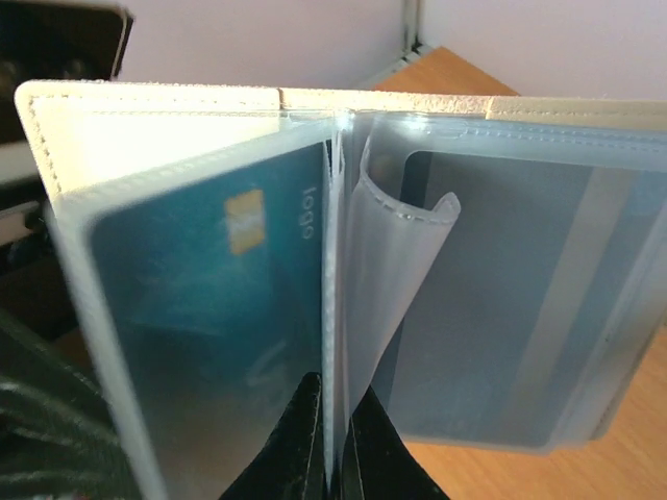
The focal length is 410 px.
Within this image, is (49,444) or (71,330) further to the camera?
(71,330)

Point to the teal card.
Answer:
(210, 314)

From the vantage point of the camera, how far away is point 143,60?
540 mm

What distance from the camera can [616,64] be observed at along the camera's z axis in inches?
20.55

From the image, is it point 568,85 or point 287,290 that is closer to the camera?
point 287,290

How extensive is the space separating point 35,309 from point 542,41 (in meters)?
0.687

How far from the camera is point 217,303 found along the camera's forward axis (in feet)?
0.300

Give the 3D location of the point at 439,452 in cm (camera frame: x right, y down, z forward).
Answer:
(11.7, 22.1, 43.7)

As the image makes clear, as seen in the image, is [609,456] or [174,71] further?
[174,71]

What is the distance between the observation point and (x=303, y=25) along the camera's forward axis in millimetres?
647

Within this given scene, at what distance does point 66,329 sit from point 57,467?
2.42 inches

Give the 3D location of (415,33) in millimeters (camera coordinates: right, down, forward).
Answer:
(164, -414, 790)

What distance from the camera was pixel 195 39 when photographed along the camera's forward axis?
561mm

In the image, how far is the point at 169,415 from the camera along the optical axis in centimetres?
9.0

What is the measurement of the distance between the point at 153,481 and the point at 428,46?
0.861m

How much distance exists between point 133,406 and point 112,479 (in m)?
0.027

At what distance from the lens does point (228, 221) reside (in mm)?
88

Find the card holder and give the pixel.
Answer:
(157, 116)

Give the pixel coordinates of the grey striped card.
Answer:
(521,314)

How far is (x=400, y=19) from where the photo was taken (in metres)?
0.758
